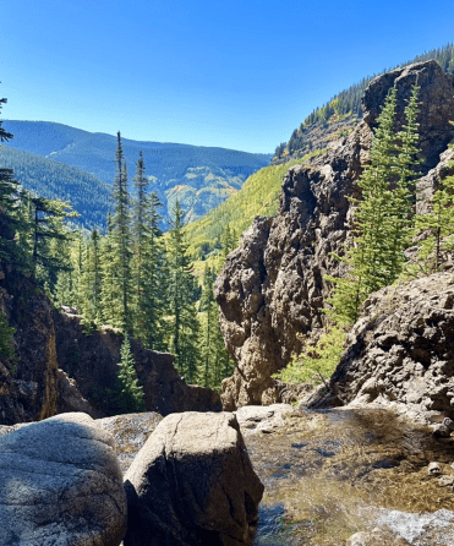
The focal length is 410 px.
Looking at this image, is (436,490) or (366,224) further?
(366,224)

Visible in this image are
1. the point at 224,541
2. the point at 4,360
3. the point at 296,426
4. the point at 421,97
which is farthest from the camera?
the point at 421,97

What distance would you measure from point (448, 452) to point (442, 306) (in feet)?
20.9

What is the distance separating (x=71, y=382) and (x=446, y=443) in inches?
1250

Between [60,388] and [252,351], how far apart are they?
926 inches

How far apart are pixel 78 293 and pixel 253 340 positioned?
32.5 metres

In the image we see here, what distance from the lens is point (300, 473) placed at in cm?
1313

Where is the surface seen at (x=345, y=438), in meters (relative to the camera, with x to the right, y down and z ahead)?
(4.68, 6.53, 15.35)

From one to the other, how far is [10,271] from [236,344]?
99.3ft

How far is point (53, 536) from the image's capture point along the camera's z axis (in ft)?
23.8

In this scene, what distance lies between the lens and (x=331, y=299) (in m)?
28.8

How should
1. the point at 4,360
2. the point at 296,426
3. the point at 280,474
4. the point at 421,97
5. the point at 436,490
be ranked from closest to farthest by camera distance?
the point at 436,490 < the point at 280,474 < the point at 296,426 < the point at 4,360 < the point at 421,97

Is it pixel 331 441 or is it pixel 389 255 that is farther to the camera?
pixel 389 255

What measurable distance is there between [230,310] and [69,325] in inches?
825

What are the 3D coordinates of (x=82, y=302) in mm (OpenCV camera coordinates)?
(-22585, 4855, 65559)

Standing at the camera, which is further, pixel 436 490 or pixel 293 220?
pixel 293 220

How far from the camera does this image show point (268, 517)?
10.8 metres

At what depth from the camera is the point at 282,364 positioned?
4686 cm

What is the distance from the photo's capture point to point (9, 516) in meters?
7.30

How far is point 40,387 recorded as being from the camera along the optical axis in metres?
28.8

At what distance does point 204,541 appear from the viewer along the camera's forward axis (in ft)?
28.8

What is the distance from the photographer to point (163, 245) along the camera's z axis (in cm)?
5837

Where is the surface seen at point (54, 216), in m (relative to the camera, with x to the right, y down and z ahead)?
(-17.22, -5.61, 42.64)
